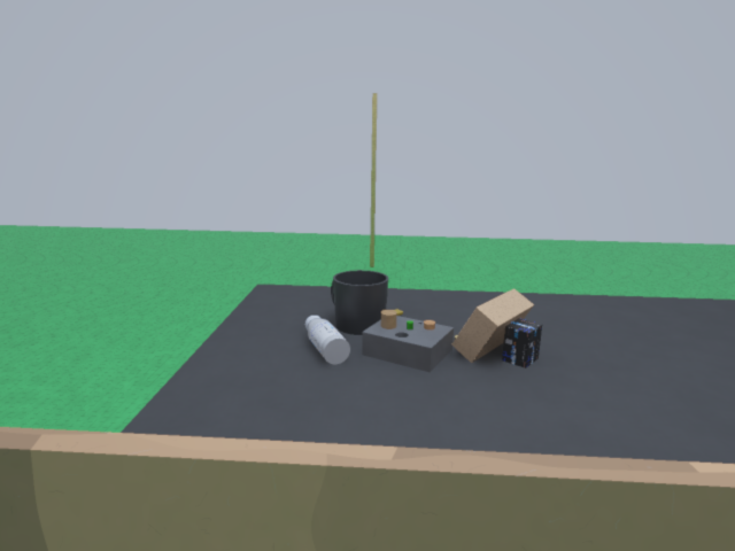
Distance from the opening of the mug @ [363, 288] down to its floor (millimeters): 87 mm
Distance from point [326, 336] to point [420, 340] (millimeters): 144 mm
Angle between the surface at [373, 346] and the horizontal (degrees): 90°
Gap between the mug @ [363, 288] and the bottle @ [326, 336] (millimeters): 32 mm
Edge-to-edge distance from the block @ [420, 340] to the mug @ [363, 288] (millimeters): 21 mm
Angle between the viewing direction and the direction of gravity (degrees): 74°
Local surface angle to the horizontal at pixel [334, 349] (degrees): 90°
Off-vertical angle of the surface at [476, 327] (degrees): 0°
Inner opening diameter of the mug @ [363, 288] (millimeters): 91 mm
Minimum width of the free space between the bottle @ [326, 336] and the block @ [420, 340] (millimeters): 27 mm
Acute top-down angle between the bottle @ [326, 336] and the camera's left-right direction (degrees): 67°
